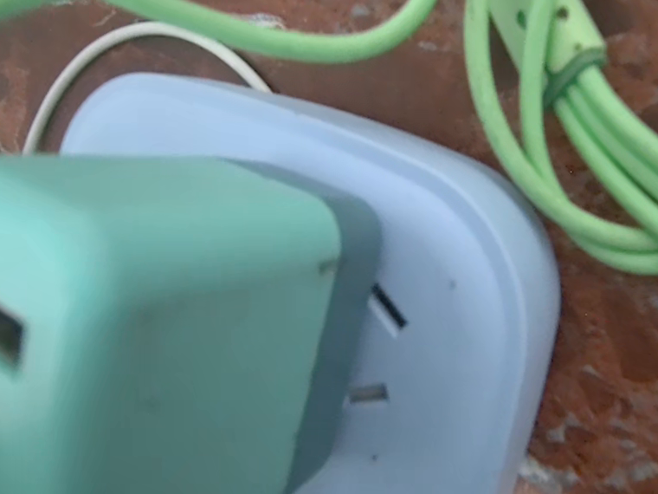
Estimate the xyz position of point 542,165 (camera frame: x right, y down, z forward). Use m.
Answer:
(0.035, -0.012, 0.091)

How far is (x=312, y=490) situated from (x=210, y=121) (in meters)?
0.059

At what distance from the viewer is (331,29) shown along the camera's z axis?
126 millimetres

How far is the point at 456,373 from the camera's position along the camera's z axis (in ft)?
0.265

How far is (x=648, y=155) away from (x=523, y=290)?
29 millimetres

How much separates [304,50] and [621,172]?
2.66 inches

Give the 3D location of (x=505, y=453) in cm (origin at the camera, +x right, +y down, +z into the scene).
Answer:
(2.5, 2.7, 8.1)

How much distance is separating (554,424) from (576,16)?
68mm

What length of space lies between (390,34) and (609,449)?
84 mm

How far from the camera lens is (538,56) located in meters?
0.088

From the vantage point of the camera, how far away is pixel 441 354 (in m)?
0.082

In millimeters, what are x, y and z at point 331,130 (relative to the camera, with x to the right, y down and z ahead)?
(1, -17, 89)

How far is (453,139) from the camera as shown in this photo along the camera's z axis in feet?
0.371

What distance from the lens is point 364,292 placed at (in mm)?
85

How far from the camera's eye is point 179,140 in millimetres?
107

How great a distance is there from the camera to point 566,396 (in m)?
0.104

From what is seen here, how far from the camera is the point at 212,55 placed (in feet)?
0.480
